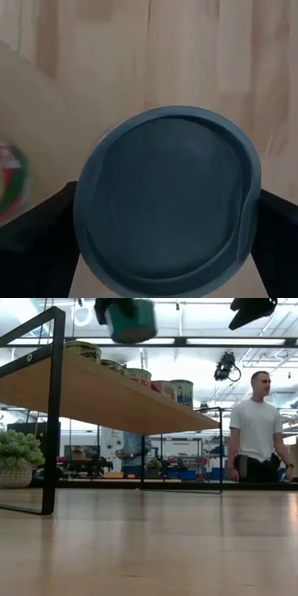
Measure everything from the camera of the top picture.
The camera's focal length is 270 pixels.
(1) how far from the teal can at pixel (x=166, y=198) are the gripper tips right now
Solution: 17 mm
